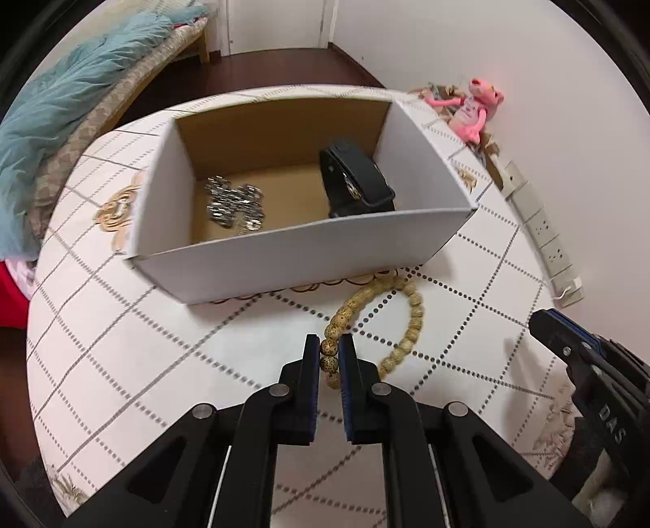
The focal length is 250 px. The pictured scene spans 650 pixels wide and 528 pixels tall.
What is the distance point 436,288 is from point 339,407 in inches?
4.36

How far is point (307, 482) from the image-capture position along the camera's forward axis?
4.47 inches

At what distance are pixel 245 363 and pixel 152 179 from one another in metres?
0.122

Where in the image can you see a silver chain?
(236, 205)

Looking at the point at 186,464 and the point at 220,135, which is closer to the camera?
the point at 186,464

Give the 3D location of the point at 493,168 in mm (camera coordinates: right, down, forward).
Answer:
(508, -327, 584)

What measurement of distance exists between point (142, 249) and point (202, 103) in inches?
11.53

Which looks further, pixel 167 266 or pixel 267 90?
pixel 267 90

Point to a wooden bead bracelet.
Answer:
(390,321)

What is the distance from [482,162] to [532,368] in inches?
27.99

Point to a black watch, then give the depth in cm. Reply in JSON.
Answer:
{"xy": [358, 183], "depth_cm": 14.1}

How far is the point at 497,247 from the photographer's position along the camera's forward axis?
0.665 ft

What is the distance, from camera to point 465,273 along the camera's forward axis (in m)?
0.185

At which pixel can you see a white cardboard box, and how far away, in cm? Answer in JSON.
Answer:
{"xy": [309, 252], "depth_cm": 12.2}

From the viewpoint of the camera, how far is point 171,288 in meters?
0.120

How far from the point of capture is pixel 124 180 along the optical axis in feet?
0.620

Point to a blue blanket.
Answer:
(61,106)

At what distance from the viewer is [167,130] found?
0.122 m

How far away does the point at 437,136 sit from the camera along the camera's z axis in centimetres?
26.8

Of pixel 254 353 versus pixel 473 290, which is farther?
pixel 473 290

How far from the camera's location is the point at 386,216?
107mm

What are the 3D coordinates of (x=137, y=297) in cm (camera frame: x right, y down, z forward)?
(-14.1, 1.6, 14.6)
